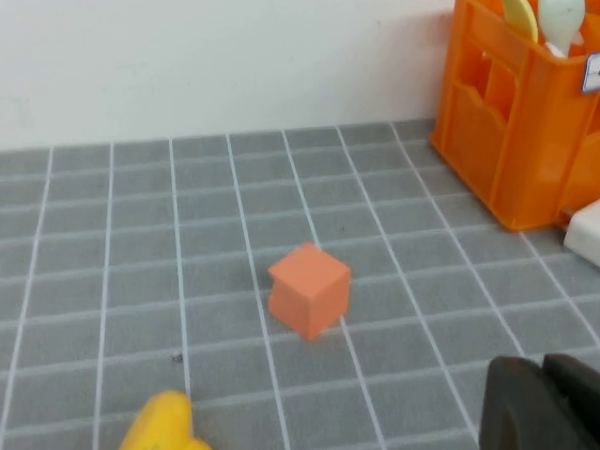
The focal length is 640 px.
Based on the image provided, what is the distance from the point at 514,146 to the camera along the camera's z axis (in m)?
0.449

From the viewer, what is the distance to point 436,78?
0.587 meters

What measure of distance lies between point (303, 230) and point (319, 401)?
152mm

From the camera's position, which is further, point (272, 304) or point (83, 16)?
point (83, 16)

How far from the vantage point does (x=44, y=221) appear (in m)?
0.481

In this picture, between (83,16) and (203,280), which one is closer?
(203,280)

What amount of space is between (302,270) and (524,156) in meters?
0.176

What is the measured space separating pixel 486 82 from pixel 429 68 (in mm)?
95

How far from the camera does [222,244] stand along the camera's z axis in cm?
46.3

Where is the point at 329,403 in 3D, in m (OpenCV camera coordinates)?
(0.017, 0.100, 0.359)

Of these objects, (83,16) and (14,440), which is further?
(83,16)

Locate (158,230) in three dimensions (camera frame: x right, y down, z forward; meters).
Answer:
(-0.104, 0.004, 0.475)

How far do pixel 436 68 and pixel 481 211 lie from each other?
15.2 cm

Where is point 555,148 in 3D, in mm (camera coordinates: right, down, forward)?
(167, -50, 433)

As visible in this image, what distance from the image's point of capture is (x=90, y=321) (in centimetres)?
40.3

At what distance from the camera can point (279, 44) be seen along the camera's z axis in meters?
0.541

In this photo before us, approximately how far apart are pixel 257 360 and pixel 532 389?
29.6 centimetres

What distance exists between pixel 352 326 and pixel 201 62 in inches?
10.43

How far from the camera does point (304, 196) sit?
1.678ft

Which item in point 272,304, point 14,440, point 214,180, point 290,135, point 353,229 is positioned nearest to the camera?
point 14,440

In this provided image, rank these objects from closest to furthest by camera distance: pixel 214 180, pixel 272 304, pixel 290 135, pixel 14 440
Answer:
1. pixel 14 440
2. pixel 272 304
3. pixel 214 180
4. pixel 290 135

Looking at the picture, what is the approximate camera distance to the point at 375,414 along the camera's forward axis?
0.355 metres

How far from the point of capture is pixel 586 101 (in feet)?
1.352
